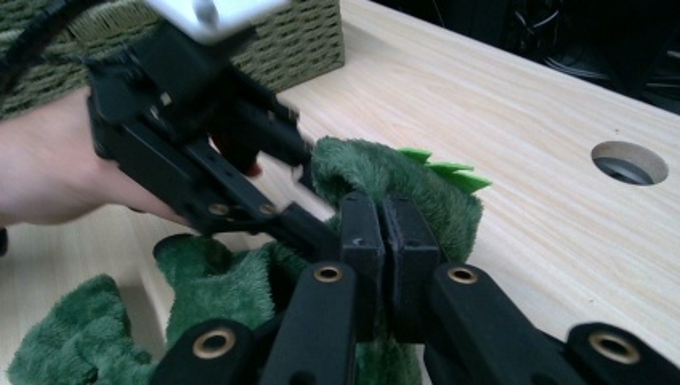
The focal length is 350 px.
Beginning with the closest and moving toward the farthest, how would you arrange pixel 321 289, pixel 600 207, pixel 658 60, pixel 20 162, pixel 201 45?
pixel 321 289 → pixel 201 45 → pixel 20 162 → pixel 600 207 → pixel 658 60

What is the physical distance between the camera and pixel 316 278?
0.07 metres

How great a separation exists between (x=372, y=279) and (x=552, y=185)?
0.785ft

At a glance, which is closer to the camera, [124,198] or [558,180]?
[124,198]

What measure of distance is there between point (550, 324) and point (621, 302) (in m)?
0.04

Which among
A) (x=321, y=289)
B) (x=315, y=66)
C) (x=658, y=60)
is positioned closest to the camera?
(x=321, y=289)

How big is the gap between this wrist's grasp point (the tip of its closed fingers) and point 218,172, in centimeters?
7.3

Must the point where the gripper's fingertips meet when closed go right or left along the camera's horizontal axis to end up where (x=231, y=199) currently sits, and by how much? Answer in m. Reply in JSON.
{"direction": "left", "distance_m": 0.055}

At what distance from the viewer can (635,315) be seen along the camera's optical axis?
0.19m

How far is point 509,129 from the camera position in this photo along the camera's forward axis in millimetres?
305

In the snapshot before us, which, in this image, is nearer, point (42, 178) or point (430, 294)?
point (430, 294)

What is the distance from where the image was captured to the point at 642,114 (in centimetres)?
30.2

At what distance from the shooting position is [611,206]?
24.2 centimetres

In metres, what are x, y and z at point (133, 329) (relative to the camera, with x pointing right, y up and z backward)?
(-0.128, -0.086, -0.215)

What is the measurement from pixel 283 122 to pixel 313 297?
151 mm

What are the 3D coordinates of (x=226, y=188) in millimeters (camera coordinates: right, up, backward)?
(-48, 2, -149)

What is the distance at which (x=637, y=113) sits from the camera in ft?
1.00

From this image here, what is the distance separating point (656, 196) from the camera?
244mm

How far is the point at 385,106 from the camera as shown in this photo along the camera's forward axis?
0.34 meters

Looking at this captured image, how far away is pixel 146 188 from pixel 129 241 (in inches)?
5.70

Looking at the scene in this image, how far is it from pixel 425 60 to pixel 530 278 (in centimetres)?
27.3

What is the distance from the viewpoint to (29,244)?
27.0 centimetres

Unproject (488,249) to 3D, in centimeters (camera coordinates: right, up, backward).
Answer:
(9.8, -3.8, -22.9)

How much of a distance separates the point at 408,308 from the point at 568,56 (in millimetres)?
1559

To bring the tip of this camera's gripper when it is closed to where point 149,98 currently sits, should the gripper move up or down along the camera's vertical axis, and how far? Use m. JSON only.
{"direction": "up", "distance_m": 0.047}

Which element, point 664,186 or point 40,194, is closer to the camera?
point 40,194

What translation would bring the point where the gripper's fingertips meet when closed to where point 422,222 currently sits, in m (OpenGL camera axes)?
(0.012, -0.001, 0.026)
